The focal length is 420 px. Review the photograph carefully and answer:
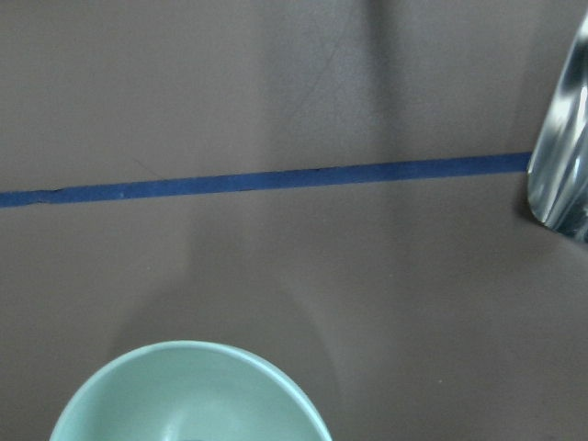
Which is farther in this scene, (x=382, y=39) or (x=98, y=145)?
(x=98, y=145)

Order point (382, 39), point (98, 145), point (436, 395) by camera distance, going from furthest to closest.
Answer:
point (98, 145) → point (382, 39) → point (436, 395)

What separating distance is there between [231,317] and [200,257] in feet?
0.125

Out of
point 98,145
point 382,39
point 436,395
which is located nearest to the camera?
point 436,395

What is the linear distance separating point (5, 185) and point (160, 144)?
0.107m

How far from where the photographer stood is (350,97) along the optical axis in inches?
9.40

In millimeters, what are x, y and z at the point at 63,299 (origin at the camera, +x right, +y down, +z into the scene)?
(-139, 48, 256)

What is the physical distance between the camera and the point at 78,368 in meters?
0.250

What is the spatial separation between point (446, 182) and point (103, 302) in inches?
8.18

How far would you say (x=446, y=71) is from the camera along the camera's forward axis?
23.2cm

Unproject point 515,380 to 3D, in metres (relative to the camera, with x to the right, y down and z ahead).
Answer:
(0.111, 0.081, 0.212)

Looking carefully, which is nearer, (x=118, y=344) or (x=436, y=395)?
(x=436, y=395)

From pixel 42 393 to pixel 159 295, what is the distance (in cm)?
9.4

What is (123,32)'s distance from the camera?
0.874ft

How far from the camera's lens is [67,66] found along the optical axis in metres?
0.271

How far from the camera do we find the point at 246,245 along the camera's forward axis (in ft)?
0.789

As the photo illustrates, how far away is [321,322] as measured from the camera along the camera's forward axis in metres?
0.230

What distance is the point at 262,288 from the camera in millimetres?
237

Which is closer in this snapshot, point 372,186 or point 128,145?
point 372,186

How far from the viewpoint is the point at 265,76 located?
0.815 feet

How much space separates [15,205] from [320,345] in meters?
0.208

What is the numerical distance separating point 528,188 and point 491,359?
0.088m

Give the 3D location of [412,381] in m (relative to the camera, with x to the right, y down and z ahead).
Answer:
(0.061, 0.084, 0.220)
